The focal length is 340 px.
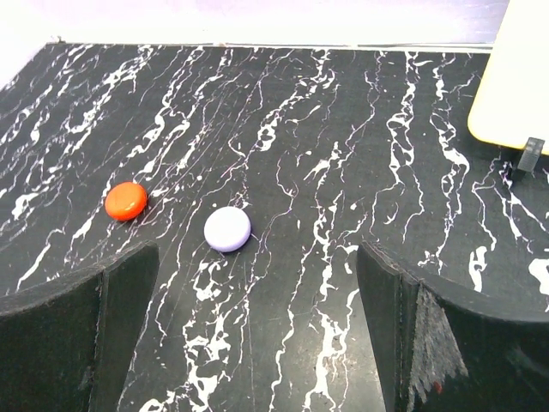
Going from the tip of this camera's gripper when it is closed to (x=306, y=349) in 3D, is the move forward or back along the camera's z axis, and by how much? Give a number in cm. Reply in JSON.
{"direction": "forward", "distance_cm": 13.9}

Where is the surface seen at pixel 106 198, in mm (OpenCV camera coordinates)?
(-201, -13, 401)

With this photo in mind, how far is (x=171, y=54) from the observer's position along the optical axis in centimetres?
57.2

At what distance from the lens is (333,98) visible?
43.7 cm

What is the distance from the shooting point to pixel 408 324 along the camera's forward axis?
0.094 meters

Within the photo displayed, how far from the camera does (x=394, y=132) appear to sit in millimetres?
388

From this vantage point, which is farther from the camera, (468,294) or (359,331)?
(359,331)

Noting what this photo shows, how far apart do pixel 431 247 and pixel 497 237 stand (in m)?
0.059

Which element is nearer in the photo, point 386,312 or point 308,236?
point 386,312

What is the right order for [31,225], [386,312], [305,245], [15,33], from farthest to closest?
[15,33]
[31,225]
[305,245]
[386,312]

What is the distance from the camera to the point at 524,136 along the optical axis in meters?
0.310

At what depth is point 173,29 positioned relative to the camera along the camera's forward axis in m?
0.597

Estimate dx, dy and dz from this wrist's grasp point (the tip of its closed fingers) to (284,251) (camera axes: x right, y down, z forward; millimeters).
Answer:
(17, 25, 191)

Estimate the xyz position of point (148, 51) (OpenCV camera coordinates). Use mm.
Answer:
(-224, -278, 593)

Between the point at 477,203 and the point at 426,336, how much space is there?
28.8cm

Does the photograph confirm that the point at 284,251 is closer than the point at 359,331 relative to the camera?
No

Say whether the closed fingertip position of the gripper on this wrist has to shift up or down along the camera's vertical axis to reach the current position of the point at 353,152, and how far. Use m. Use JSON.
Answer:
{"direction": "up", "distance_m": 0.082}

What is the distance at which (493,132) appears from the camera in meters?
0.321

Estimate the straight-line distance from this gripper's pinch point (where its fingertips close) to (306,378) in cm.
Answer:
18.0

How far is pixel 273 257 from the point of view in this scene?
339 mm

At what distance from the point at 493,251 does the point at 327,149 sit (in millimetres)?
197

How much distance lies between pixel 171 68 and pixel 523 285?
0.552 metres

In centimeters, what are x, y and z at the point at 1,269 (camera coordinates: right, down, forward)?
(-33.3, 7.3, 40.6)

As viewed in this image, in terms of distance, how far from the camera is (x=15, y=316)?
67 millimetres

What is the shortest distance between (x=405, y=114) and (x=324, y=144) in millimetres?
102

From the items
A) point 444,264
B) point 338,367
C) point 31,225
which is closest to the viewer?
point 338,367

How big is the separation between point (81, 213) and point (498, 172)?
0.480m
